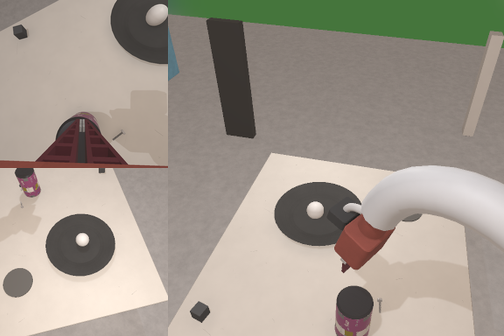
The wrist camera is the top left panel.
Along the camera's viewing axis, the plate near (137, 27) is 31 centimetres out.
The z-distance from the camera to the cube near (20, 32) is 30 centimetres.
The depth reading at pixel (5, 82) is 31 centimetres.
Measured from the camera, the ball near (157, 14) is 26 centimetres away.
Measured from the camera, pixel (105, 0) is 33 centimetres away.
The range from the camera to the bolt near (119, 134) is 26 centimetres.
